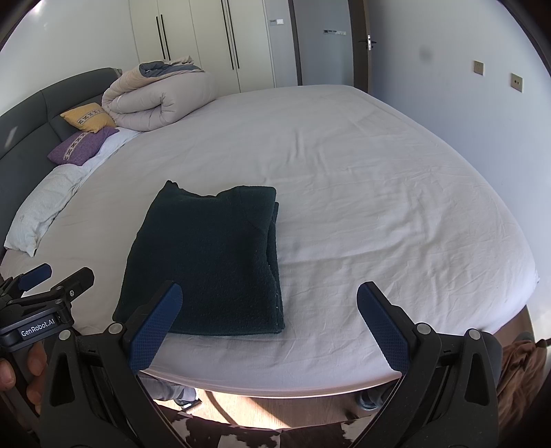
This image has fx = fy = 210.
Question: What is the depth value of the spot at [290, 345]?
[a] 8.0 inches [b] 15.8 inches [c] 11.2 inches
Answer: a

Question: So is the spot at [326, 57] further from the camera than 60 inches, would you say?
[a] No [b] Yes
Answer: b

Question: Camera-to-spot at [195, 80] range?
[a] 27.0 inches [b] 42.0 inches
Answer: b

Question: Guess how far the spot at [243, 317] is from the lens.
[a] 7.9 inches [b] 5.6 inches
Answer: a

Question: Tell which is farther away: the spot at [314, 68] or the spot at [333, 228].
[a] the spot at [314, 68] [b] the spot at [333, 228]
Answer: a

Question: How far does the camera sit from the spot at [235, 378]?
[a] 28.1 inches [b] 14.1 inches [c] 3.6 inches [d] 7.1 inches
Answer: d

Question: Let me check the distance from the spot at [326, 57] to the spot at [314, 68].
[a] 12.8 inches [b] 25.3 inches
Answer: a

